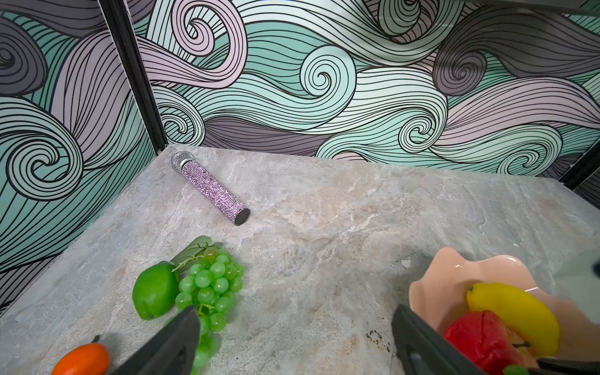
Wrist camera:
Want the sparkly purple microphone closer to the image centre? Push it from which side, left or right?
Left.
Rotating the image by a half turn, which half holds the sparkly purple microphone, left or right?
Right.
